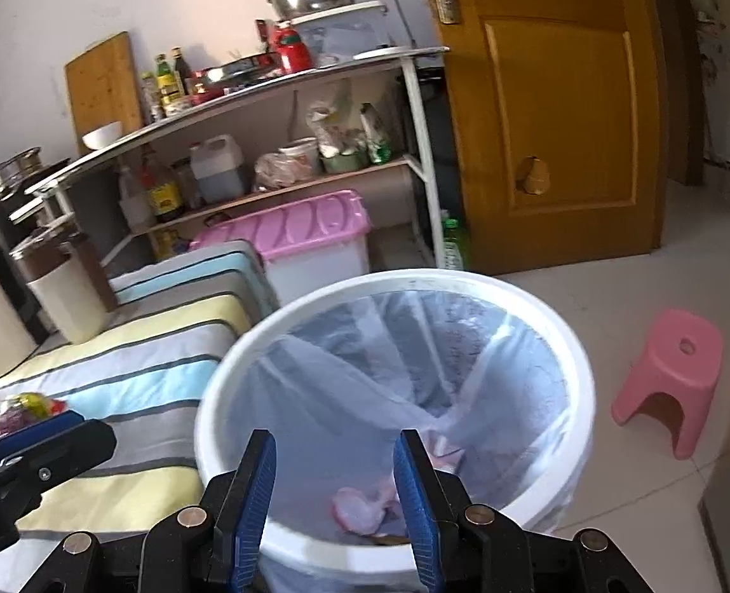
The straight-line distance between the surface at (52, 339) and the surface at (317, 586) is 46.4 centimetres.
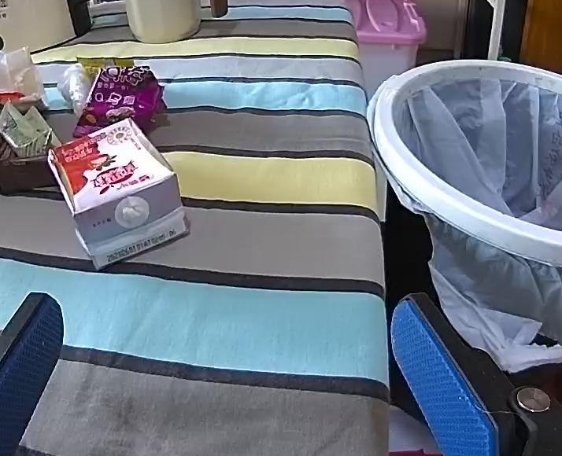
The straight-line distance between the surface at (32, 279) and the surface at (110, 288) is 4.2 centimetres.
